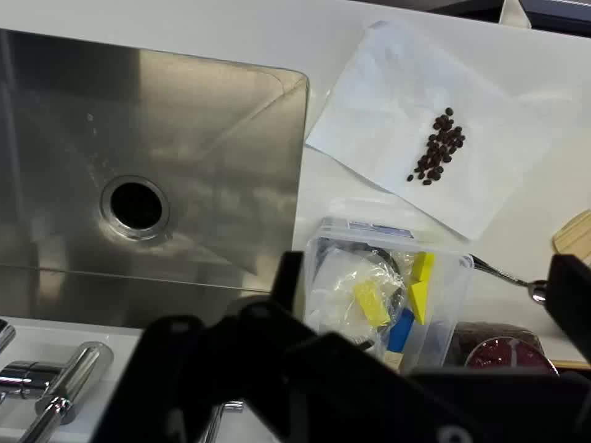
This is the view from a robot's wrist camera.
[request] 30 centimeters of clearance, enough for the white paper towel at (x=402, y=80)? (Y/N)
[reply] Y
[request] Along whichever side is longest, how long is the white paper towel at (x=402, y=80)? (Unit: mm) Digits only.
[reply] 274
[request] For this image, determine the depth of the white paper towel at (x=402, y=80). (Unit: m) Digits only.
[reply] 0.55
